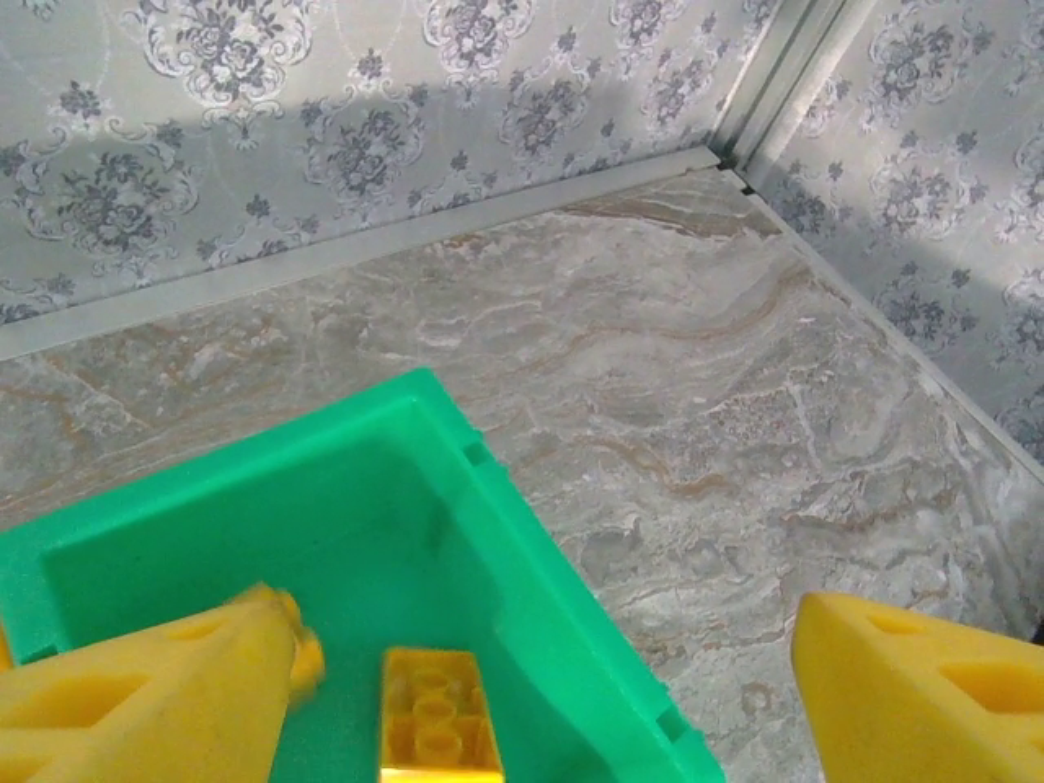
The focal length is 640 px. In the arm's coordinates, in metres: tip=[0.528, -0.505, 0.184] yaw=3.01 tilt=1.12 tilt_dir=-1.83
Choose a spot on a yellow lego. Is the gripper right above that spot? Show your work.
Yellow lego: pixel (437, 718)
Where the gripper would land: (443, 747)
Offset right in the picture ≈ -0.001 m
Offset up in the picture ≈ 0.008 m
Picture right, in the arm's axes = (cos(yaw), sin(yaw)) = (cos(3.01), sin(3.01)) = (-0.991, 0.131)
Picture up, in the arm's axes = (-sin(yaw), cos(yaw)) = (-0.131, -0.991)
Move = offset right × picture right + offset up × picture up = -0.001 × (-0.991, 0.131) + 0.008 × (-0.131, -0.991) = (0.000, -0.008) m
Goal = tip + move = (0.528, -0.505) + (0.000, -0.008) = (0.528, -0.513) m
Length of the move = √(0.000² + (-0.008)²) = 0.008 m
Lined up (within 0.02 m)? 0.008 < 0.02, so yes
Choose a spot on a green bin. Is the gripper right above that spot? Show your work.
Green bin: pixel (247, 522)
Where the gripper would land: (443, 747)
Offset right in the picture ≈ -0.064 m
Offset up in the picture ≈ 0.055 m
Picture right, in the arm's axes = (cos(yaw), sin(yaw)) = (cos(3.01), sin(3.01)) = (-0.991, 0.131)
Picture up, in the arm's axes = (-sin(yaw), cos(yaw)) = (-0.131, -0.991)
Move = offset right × picture right + offset up × picture up = -0.064 × (-0.991, 0.131) + 0.055 × (-0.131, -0.991) = (0.056, -0.063) m
Goal = tip + move = (0.528, -0.505) + (0.056, -0.063) = (0.584, -0.568) m
Length of the move = √(0.056² + (-0.063)²) = 0.084 m
Lined up (within 0.02 m)? 0.084 ≥ 0.02, so no
